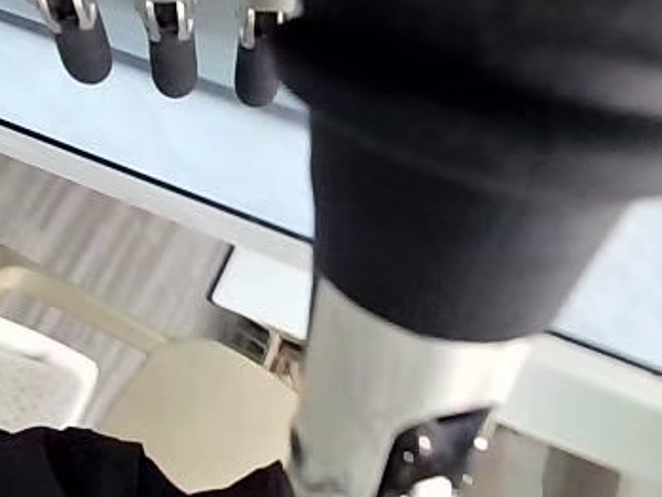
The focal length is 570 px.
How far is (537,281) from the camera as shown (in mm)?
73

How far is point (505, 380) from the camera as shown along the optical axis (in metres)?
0.089

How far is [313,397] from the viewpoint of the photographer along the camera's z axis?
0.107 metres

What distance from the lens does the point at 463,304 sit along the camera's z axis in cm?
7.4

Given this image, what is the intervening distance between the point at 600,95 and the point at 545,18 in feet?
0.040

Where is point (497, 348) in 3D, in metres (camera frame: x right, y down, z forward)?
(0.021, 0.013, 0.081)

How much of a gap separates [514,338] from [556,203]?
25 mm

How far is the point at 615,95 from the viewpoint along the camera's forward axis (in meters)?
0.059

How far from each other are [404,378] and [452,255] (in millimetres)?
24

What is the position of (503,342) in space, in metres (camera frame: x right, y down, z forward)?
(0.022, 0.012, 0.080)

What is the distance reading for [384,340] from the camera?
0.273 ft

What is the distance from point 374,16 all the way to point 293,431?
9.1cm

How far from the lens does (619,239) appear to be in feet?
1.832

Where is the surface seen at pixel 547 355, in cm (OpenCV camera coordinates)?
(17.8, 8.9, 52.8)

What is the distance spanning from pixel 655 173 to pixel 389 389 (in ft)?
0.146

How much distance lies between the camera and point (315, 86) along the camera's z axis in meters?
0.064

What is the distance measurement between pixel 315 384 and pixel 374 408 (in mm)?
13

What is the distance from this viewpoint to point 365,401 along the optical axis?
9.6cm
